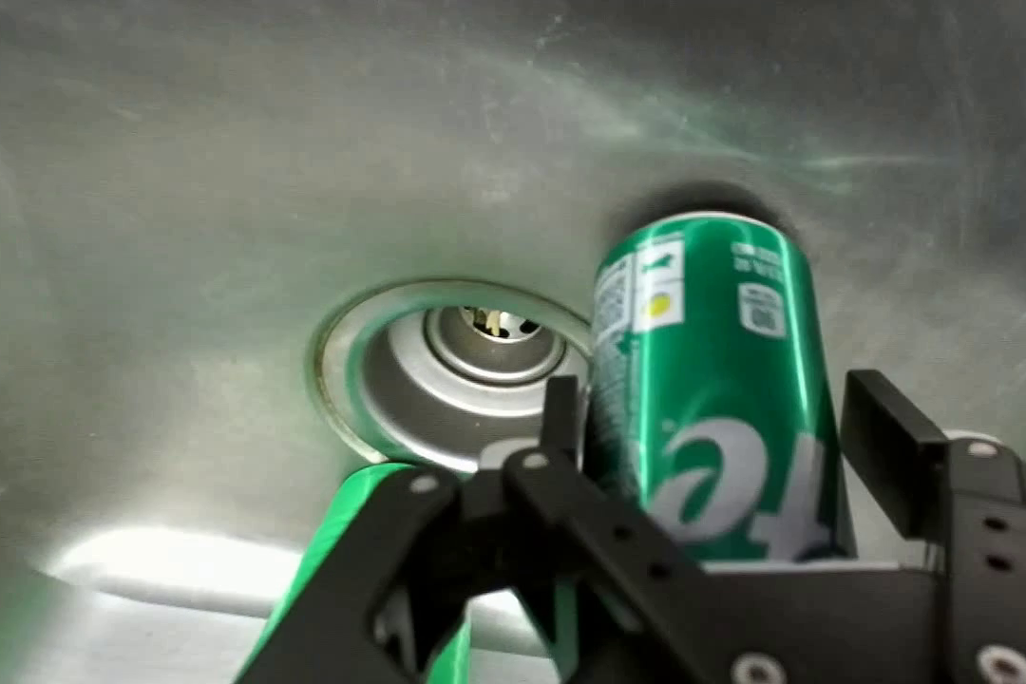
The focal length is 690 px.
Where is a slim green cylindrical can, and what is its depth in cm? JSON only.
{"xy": [716, 381], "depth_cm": 14.1}
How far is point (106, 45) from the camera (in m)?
0.154
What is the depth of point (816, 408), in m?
0.145
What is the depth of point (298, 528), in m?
0.294
